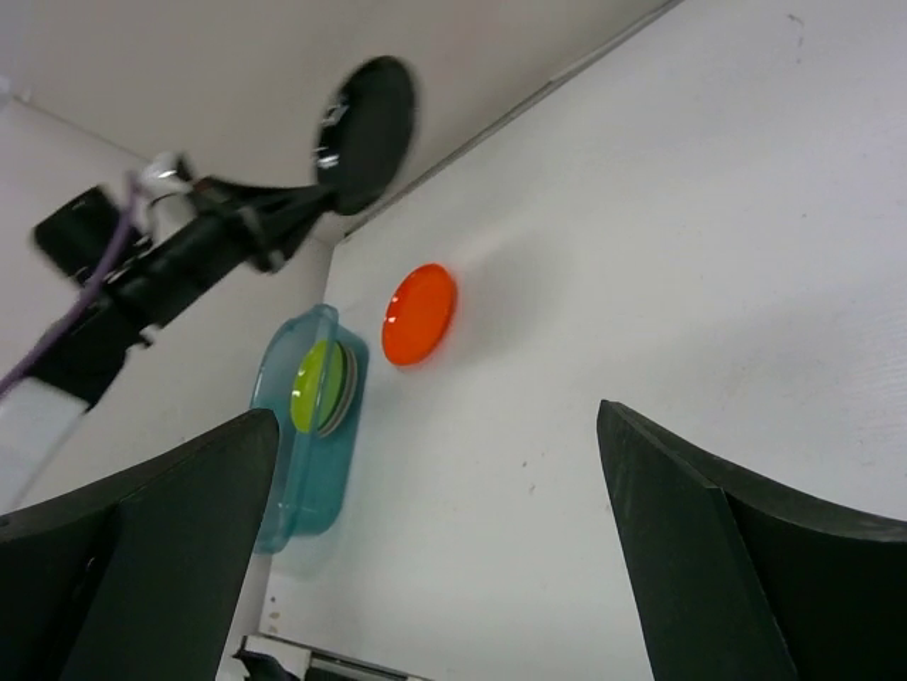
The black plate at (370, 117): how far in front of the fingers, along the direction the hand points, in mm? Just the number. 405
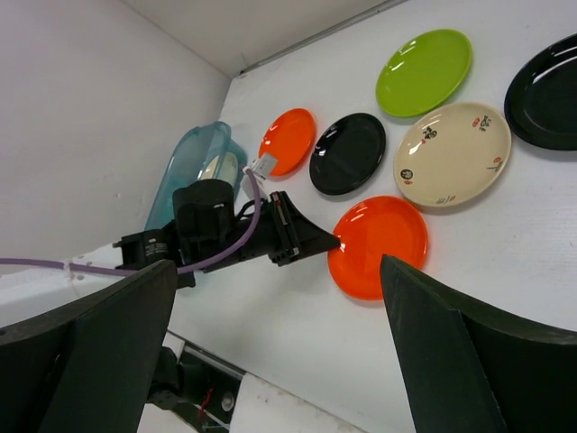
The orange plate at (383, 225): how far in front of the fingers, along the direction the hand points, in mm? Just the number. 235
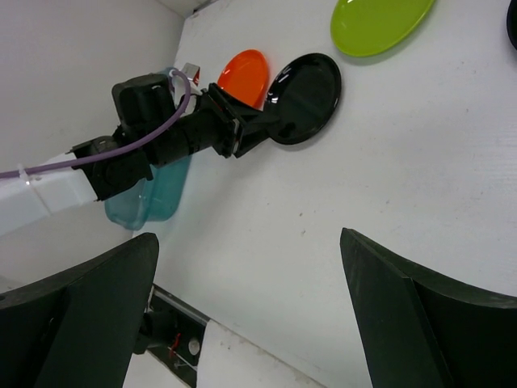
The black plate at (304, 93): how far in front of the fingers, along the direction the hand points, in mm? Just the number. 367
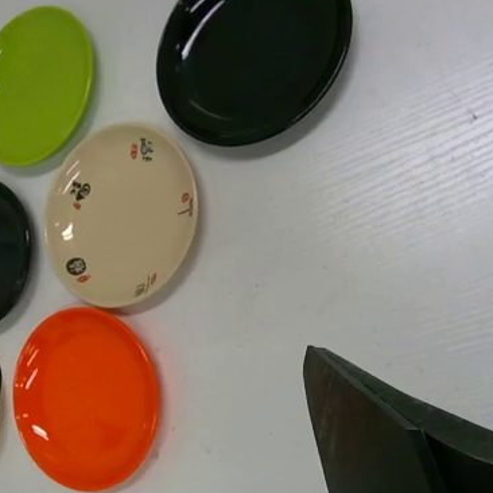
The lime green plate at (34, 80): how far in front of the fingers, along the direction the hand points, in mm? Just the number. 394
